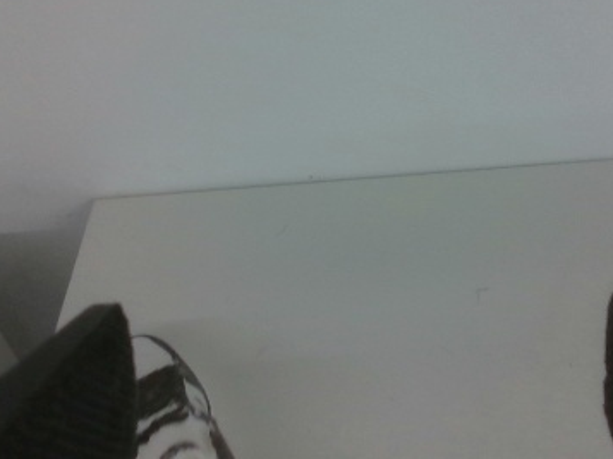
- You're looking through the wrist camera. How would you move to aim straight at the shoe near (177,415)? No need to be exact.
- Left: 93 mm, down: 200 mm
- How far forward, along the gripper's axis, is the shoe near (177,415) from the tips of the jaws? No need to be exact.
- About 219 mm
